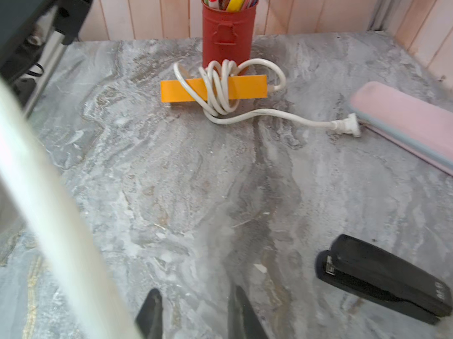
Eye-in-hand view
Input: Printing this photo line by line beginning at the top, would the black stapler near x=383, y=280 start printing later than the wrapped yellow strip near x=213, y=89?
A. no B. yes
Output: B
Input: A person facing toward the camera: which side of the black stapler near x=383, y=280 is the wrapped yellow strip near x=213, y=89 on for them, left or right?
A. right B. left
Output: A
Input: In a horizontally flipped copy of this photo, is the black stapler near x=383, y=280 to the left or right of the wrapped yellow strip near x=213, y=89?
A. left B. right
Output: A
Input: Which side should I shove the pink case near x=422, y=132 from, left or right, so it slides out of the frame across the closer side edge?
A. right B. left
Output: B
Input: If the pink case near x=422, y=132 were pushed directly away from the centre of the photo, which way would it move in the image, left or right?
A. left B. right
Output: B
